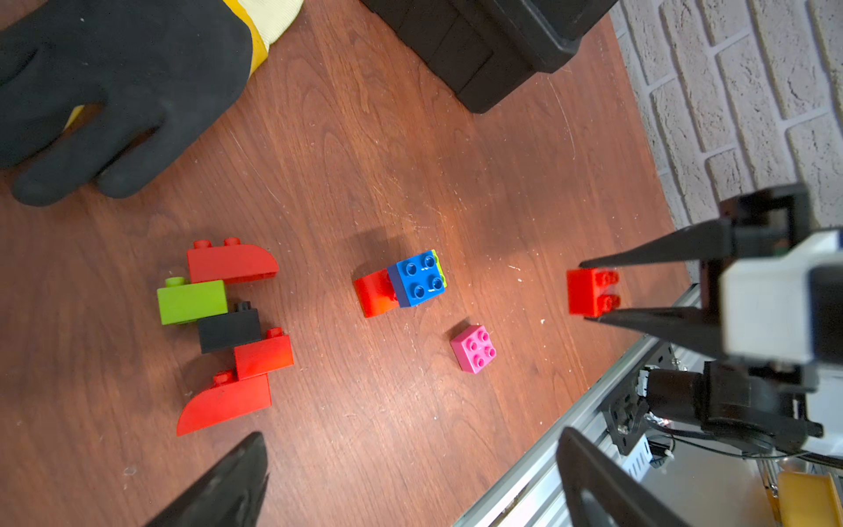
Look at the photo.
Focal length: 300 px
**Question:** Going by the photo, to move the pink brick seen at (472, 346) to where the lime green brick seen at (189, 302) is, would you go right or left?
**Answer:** left

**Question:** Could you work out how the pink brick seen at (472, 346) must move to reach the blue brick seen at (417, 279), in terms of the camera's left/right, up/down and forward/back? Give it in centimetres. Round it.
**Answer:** left 5 cm, up 6 cm, back 6 cm

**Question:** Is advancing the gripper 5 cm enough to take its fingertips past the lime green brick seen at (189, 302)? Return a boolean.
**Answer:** false

